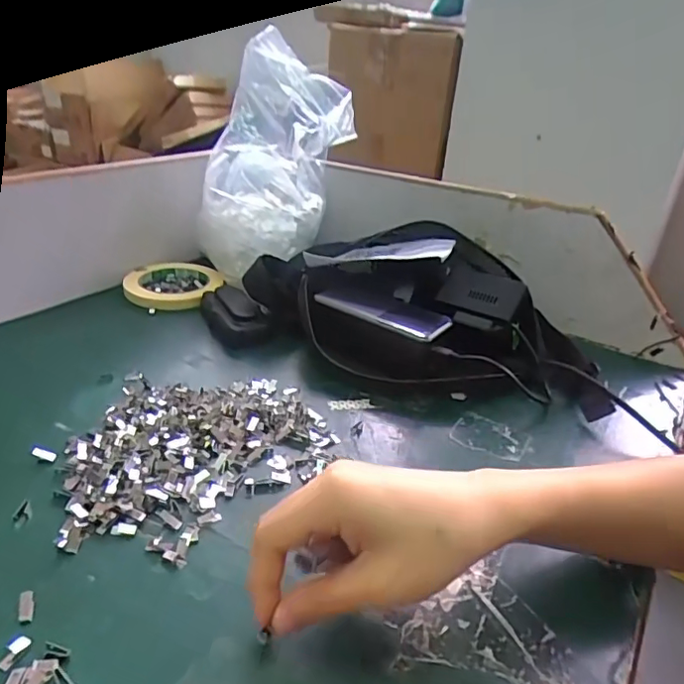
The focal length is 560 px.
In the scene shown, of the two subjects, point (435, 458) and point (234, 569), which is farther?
point (435, 458)

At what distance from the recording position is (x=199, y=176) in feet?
2.227

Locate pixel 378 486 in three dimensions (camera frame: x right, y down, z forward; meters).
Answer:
(0.017, 0.066, 0.256)

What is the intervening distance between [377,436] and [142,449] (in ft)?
0.559

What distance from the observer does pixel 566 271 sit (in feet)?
1.877

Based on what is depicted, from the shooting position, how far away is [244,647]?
27.2cm

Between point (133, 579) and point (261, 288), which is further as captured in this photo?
point (261, 288)

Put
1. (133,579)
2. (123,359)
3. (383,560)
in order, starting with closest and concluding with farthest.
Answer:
(383,560), (133,579), (123,359)

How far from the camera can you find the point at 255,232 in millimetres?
605

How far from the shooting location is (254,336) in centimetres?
54.1

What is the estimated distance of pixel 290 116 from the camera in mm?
571

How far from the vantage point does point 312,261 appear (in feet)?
1.850

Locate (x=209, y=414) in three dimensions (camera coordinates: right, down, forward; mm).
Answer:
(-99, 55, 418)

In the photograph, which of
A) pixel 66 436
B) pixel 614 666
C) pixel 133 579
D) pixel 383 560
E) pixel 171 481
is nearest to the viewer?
pixel 383 560

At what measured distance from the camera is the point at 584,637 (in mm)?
291

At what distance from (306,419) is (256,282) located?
0.185m

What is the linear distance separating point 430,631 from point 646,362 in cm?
39.8

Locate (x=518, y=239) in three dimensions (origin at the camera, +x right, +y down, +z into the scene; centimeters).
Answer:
(18.6, -10.8, 58.6)

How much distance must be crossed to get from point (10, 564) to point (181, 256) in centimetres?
46.0

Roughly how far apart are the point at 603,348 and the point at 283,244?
35.8cm

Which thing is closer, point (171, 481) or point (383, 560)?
point (383, 560)

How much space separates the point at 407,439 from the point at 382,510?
0.595 feet

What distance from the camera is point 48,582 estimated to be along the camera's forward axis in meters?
0.298
